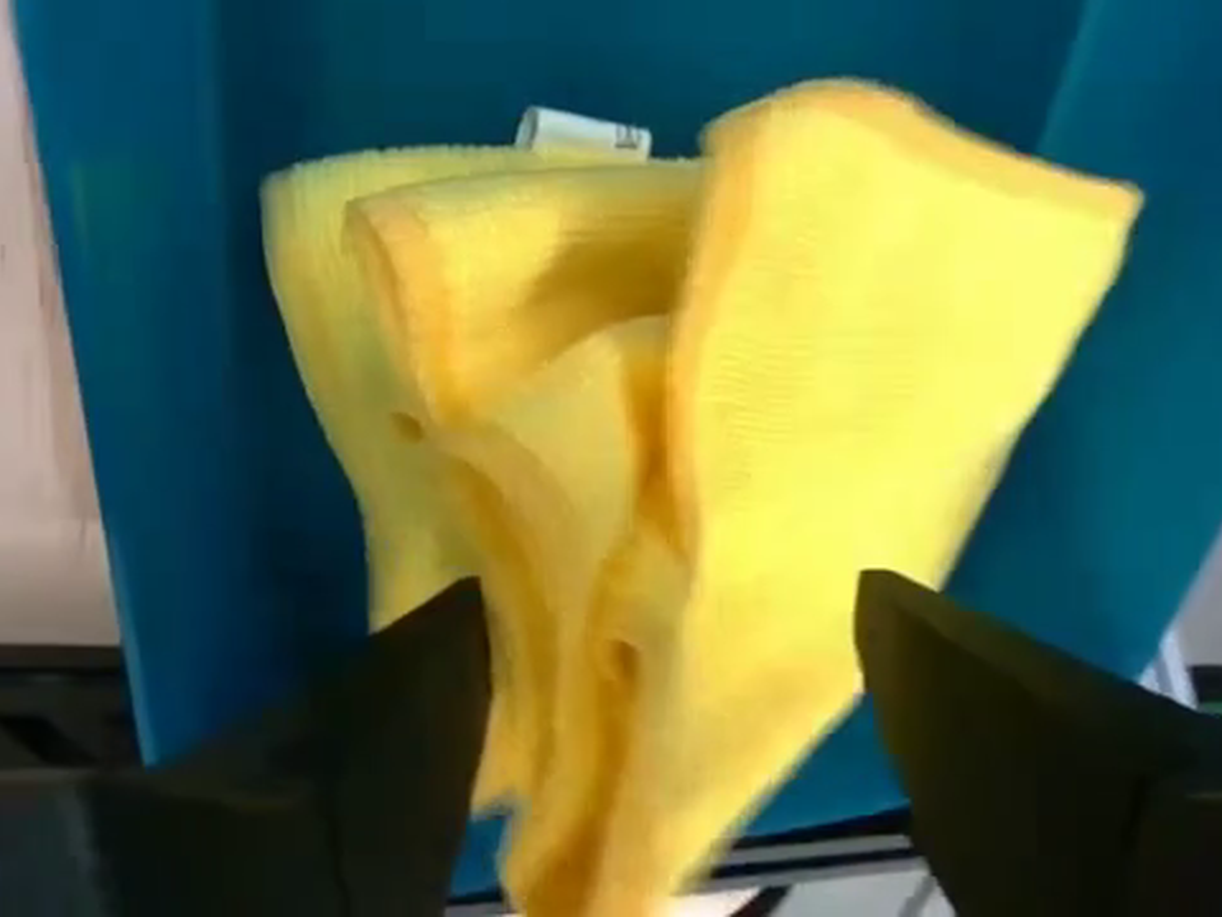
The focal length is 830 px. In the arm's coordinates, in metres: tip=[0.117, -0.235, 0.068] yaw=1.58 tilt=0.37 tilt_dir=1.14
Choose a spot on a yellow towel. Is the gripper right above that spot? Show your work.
Yellow towel: at (665, 434)
Going straight down, the gripper lands at: (665, 600)
Offset right in the image: about 0.003 m
Offset up in the image: about 0.021 m
Image right, in the arm's axes = (cos(yaw), sin(yaw)) = (cos(1.58), sin(1.58)) = (-0.009, 1.000)
Image up, in the arm's axes = (-sin(yaw), cos(yaw)) = (-1.000, -0.009)
Move = offset right * image right + offset up * image up = 0.003 * (-0.009, 1.000) + 0.021 * (-1.000, -0.009) = (-0.021, 0.003) m
Goal = tip + move = (0.117, -0.235) + (-0.021, 0.003) = (0.096, -0.232) m
Length of the move = sqrt((-0.021)^2 + 0.003^2) = 0.021 m
Lined up (within 0.02 m)? 0.021 >= 0.02, so no
